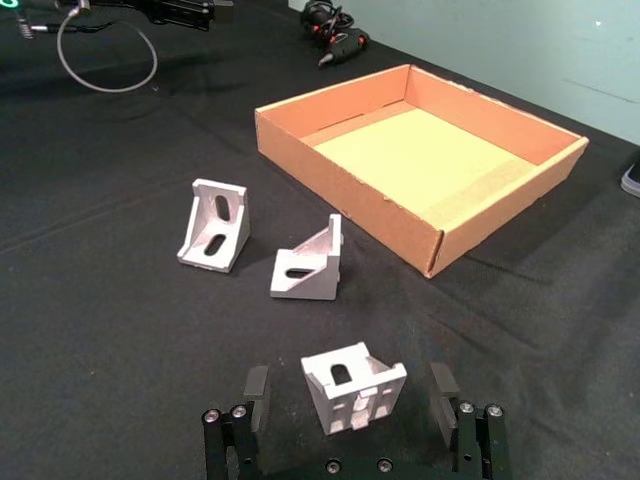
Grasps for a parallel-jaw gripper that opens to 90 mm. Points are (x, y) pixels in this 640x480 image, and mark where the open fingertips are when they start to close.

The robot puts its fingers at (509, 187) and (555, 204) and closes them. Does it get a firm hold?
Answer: Yes

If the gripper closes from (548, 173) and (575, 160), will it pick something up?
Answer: No

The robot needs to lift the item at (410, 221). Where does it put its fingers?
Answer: [[483, 191], [545, 227]]

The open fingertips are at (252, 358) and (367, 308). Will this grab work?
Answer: No

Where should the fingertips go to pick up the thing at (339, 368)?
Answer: [[277, 427], [425, 388]]

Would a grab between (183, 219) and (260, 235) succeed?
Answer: Yes

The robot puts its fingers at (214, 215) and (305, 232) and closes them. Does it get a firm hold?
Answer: No

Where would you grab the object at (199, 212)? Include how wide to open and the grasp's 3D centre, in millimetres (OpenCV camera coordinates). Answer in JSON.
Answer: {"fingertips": [[176, 227], [256, 244]], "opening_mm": 57, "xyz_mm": [-68, -3, 260]}

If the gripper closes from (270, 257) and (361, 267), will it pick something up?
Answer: Yes

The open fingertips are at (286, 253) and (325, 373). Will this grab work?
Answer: No

